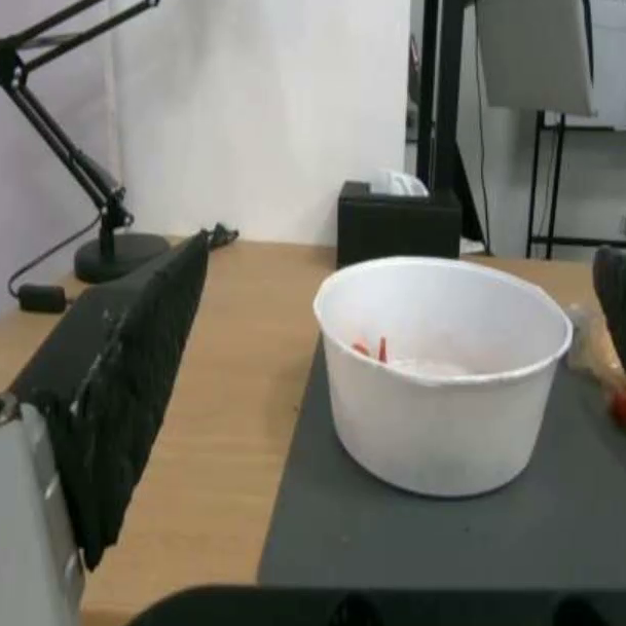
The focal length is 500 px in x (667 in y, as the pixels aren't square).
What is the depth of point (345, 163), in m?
0.919
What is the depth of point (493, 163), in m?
2.875
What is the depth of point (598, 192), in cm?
286.2
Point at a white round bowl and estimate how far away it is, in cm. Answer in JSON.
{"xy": [444, 418], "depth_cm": 37.3}
